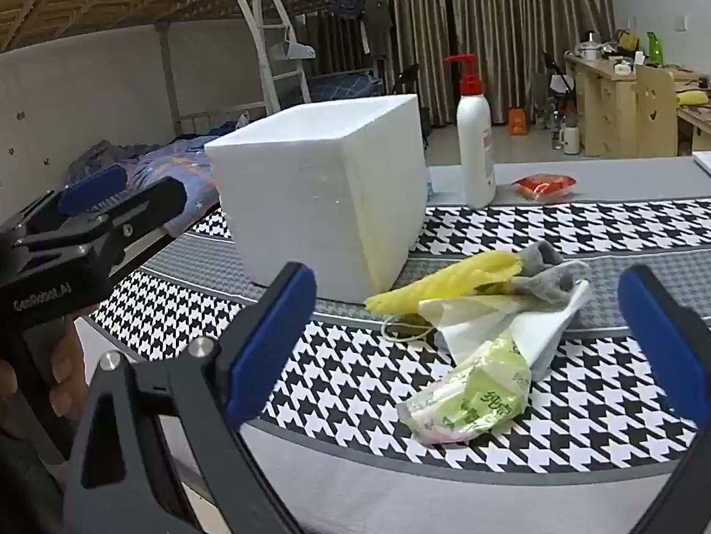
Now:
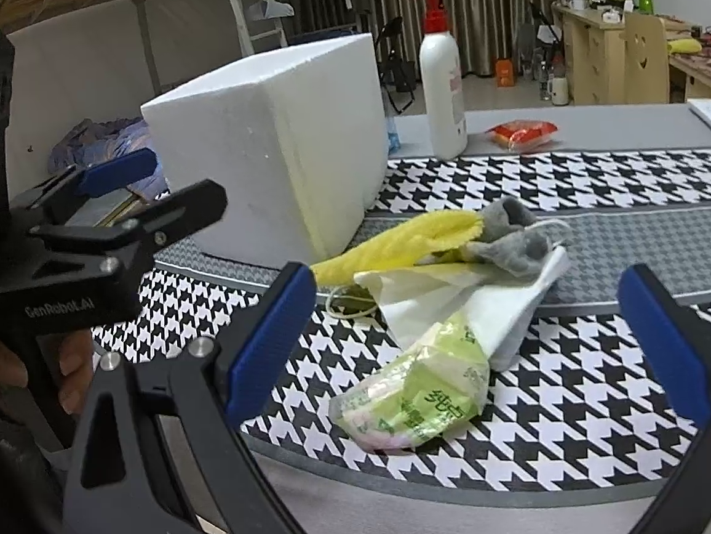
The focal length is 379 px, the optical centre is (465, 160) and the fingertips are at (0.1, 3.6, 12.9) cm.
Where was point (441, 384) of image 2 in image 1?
[495, 386]
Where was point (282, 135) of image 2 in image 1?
[352, 184]
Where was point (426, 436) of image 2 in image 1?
[480, 430]
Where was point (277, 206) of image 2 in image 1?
[343, 244]
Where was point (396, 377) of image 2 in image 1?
[457, 382]
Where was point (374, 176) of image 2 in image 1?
[417, 221]
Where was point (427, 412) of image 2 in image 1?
[482, 410]
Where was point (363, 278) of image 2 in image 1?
[427, 305]
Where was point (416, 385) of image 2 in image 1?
[475, 388]
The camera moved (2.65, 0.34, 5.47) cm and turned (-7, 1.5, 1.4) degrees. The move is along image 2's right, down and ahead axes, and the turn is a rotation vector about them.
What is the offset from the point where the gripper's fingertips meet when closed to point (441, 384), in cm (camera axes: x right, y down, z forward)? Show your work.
Same point in image 1: (495, 386)
Lens distortion: too large to triangulate
Estimated depth ≈ 15.6 cm
Right of the camera ≈ -1.1 cm
Down from the camera ≈ 10.5 cm
From the fingertips = (right, down, depth) - fingertips = (-1.1, 10.5, 15.6) - (0.1, 3.6, 12.9) = (-1.2, 6.9, 2.7) cm
Between the fingers? no
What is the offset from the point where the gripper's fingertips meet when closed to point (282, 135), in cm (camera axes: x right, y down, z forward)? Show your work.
Same point in image 1: (352, 184)
Lens distortion: too large to triangulate
Estimated depth ≈ 22.9 cm
Right of the camera ≈ -12.2 cm
Down from the camera ≈ -1.6 cm
From the fingertips = (right, down, depth) - fingertips = (-12.2, -1.6, 22.9) - (0.1, 3.6, 12.9) = (-12.3, -5.2, 10.0) cm
Between the fingers? no
